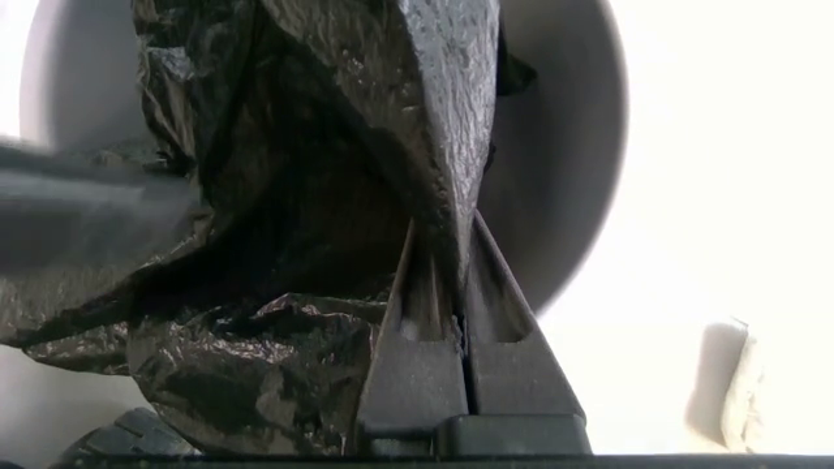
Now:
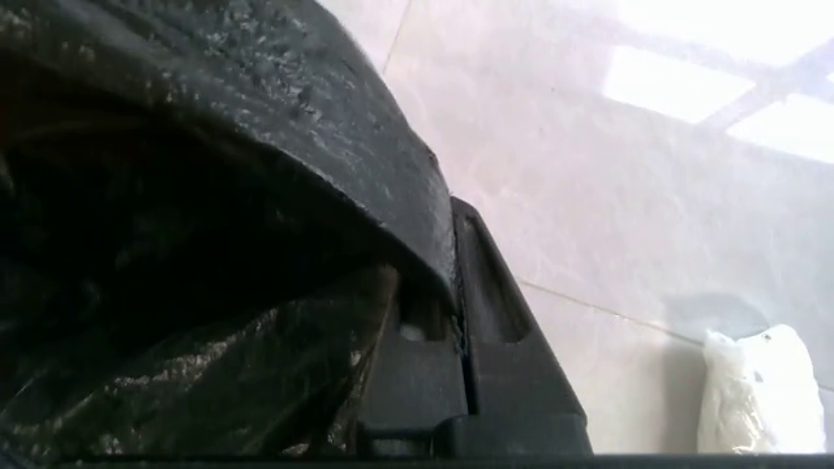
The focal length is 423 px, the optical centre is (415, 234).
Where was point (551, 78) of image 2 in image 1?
[660, 47]
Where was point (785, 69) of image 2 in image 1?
out of view
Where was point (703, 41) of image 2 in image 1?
[812, 34]
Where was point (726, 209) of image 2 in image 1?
[798, 204]
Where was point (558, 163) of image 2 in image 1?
[651, 134]
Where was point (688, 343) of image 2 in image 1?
[740, 322]
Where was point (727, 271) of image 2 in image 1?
[788, 262]
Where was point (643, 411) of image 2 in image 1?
[690, 377]
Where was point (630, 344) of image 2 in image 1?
[688, 315]
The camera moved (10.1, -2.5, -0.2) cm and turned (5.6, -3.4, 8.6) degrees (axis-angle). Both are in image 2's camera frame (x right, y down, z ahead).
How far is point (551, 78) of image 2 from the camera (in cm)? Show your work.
In image 1: (660, 47)
Lens distortion: small
With the camera's turn undone = (660, 47) rotated by (-5.6, 3.4, -8.6) degrees = (655, 53)
Disparity in x = 655 - 551 = 104 px
Pixels from centre = 655 - 415 = 240 px
Depth = (focal length × move right - pixels from centre × move ahead) / disparity = (423 × 10.1 - 240 × (-0.2)) / 104 = (4272.3 - (-48)) / 104 = 4320.3 / 104 = 41.5 cm
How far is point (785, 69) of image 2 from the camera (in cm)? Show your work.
In image 1: out of view, so can't triangulate
Depth ≈ 40.1 cm
